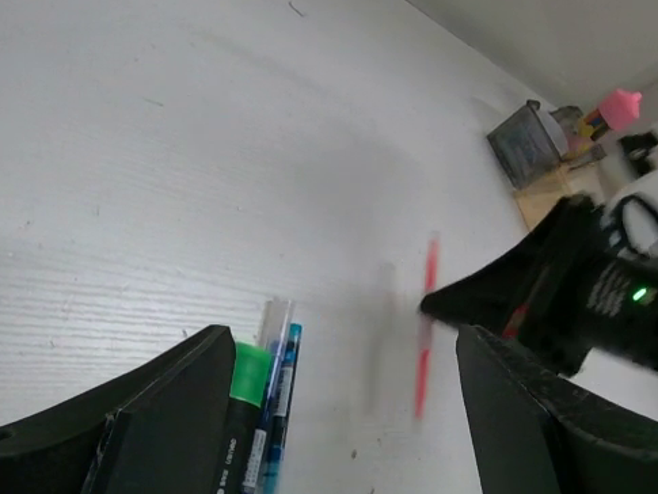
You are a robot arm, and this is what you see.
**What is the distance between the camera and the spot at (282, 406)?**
11.7 inches

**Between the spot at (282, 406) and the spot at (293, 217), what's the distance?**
5.2 inches

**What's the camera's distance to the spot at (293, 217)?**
14.6 inches

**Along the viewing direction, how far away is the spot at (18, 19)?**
11.9 inches

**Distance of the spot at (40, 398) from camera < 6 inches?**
no

